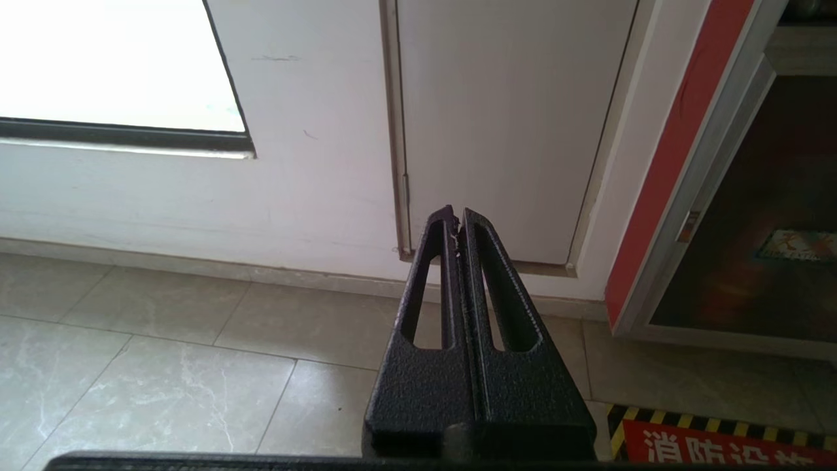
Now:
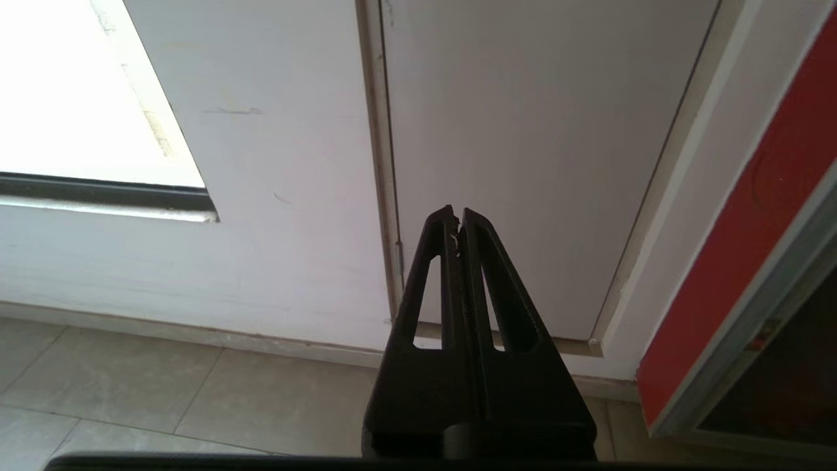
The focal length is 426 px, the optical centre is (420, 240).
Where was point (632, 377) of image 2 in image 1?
[601, 297]
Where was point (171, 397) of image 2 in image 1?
[208, 319]
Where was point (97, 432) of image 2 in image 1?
[148, 345]
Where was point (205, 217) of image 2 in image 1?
[244, 155]
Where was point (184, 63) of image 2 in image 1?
[239, 18]
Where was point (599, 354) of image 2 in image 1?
[574, 276]
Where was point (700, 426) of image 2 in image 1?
[650, 322]
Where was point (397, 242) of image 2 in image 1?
[404, 174]
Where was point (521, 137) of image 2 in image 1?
[504, 78]
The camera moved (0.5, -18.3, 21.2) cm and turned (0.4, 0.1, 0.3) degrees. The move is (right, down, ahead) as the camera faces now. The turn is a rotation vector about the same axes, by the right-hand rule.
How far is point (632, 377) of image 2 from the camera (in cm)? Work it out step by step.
Match in image 1: (601, 297)
Lens distortion: small
Corrected for the turn = (601, 297) rotated by (-0.4, -0.1, -0.3) degrees = (601, 299)
Shift in y = 299 - 377 = -78 px
Pixels from centre = 299 - 240 = 59 px
Depth = (focal length · move down - pixels from centre · move ahead) / shift = (426 · (-18.3) - 59 · 21.2) / (-78) = (-7795.8 - 1250.8) / (-78) = -9046.6 / (-78) = 116.0 cm
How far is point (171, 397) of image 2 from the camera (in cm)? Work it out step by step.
Match in image 1: (208, 319)
Lens distortion: small
Corrected for the turn = (208, 319) rotated by (-0.4, -0.1, -0.3) degrees = (207, 323)
Shift in y = 323 - 397 = -74 px
Pixels from centre = 323 - 240 = 83 px
Depth = (focal length · move down - pixels from centre · move ahead) / shift = (426 · (-18.3) - 83 · 21.2) / (-74) = (-7795.8 - 1759.6) / (-74) = -9555.4 / (-74) = 129.1 cm
